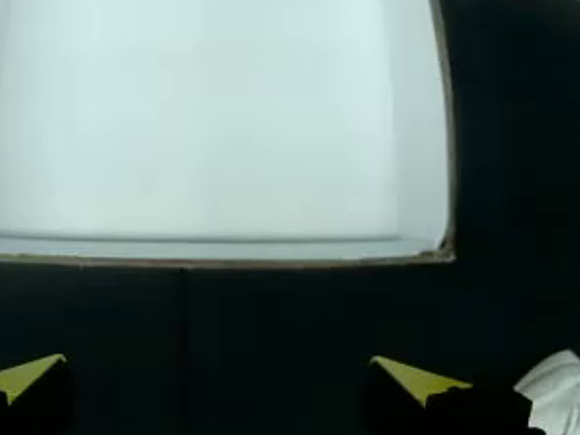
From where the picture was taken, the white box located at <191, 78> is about thirteen inches away.
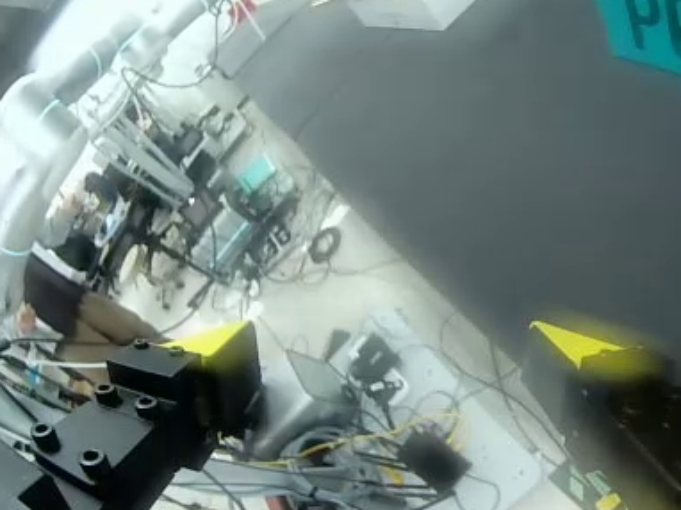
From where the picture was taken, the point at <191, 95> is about one hundred sixty-five inches away.
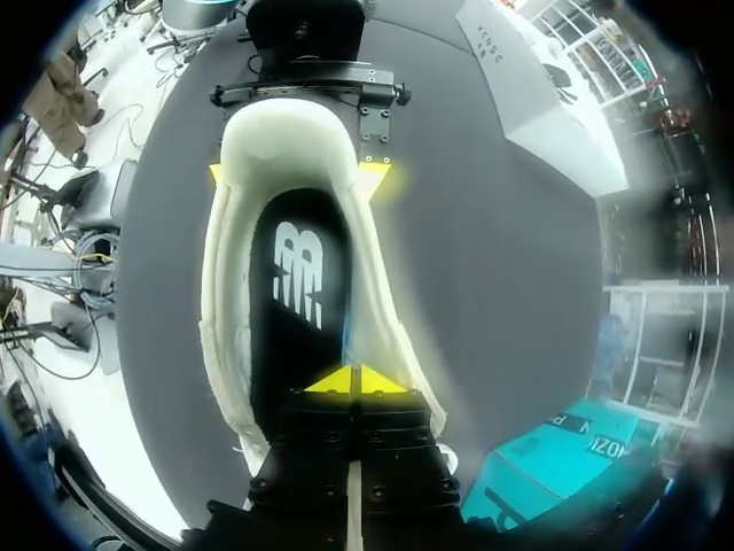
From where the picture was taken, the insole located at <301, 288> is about five inches away.
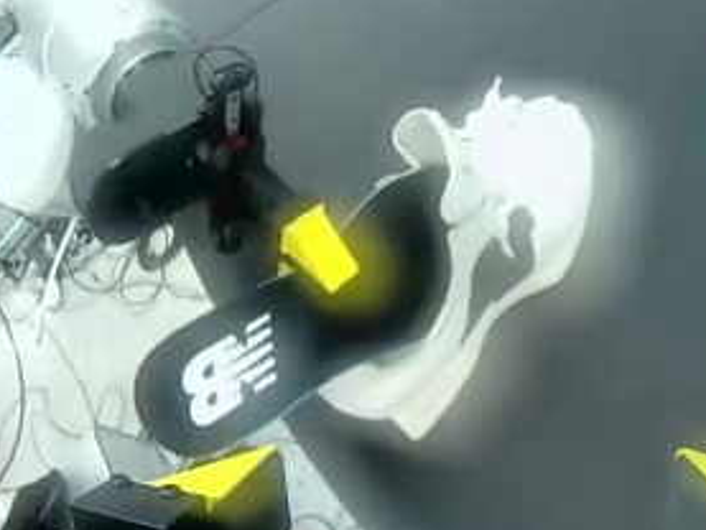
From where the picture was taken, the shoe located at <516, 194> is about thirteen inches away.
